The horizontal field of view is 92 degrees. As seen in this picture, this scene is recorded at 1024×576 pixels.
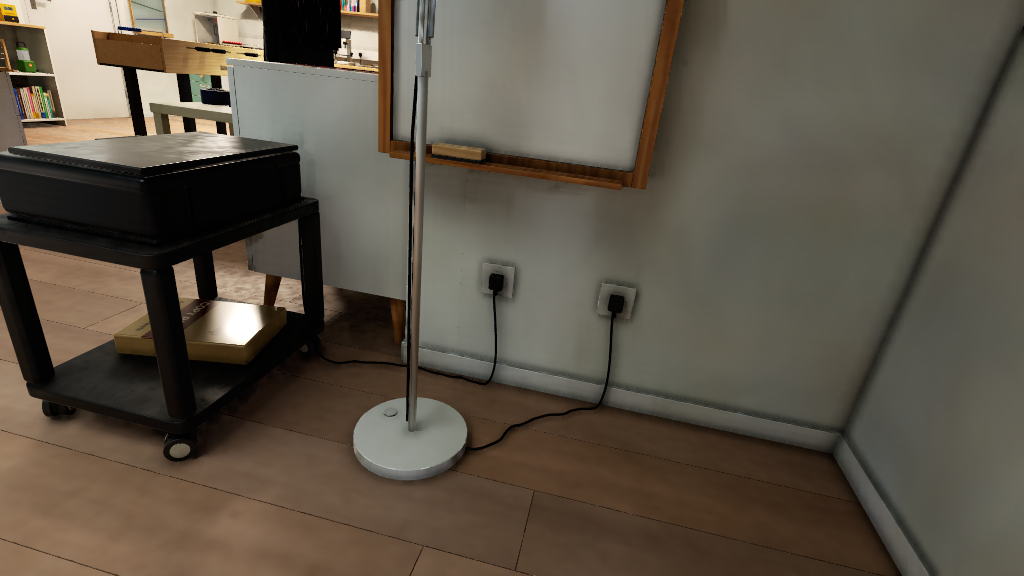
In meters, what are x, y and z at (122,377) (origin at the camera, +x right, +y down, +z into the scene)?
(-0.831, 0.191, 1.058)

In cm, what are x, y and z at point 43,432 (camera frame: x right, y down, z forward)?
(-97.1, 30.0, 102.9)

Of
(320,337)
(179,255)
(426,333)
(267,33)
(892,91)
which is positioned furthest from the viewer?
(267,33)

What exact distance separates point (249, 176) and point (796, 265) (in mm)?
1199

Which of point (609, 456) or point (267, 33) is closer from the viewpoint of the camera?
point (609, 456)

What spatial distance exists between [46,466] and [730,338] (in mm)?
1455

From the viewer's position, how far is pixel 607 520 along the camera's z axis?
968 millimetres

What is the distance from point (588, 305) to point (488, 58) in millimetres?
611

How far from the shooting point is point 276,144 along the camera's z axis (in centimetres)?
116.1

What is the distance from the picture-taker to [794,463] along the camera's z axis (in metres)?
1.184

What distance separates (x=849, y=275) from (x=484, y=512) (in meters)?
0.926

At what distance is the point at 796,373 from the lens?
1.192 m

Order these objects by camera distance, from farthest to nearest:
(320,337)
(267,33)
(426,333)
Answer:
(267,33) > (320,337) > (426,333)

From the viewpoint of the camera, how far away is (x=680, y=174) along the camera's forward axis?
3.573 ft

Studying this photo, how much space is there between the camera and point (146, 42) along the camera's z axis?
3.577 meters

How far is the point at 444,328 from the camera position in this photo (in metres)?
1.358

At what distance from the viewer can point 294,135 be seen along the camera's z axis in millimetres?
1309

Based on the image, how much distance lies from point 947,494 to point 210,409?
1.378 meters

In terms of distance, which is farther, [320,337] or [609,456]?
[320,337]

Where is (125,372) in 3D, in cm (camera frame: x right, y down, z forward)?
(-83.8, 18.3, 107.5)

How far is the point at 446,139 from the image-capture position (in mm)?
1096

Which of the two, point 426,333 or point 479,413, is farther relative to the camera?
point 426,333

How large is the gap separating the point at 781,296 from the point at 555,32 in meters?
0.761
